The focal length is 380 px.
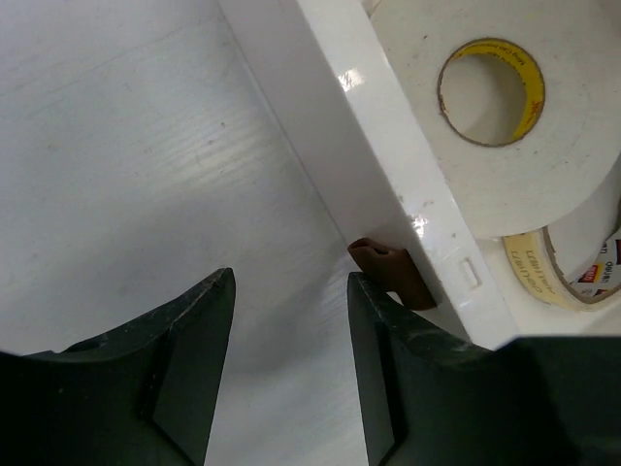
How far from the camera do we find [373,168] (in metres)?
0.102

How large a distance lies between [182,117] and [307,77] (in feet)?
0.208

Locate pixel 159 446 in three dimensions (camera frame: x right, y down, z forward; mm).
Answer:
(-30, 43, 78)

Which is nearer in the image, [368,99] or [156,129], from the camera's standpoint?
[368,99]

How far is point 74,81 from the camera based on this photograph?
0.140 meters

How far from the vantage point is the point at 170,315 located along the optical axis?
9.7cm

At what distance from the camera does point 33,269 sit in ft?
0.473

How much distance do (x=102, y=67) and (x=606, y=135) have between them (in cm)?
19.1

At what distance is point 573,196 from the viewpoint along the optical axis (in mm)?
143

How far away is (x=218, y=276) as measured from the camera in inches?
5.32

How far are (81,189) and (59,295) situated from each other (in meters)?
0.042

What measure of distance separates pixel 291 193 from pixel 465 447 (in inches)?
4.91

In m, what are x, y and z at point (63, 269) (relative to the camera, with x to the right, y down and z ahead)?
(-0.093, 0.013, 0.147)

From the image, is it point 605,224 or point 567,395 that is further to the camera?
point 605,224

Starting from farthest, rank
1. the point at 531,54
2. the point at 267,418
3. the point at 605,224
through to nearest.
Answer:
the point at 605,224 → the point at 267,418 → the point at 531,54

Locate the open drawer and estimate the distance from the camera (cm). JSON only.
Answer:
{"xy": [374, 146], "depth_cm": 9.6}

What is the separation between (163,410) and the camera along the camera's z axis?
0.078 meters

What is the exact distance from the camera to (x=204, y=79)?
15.0cm
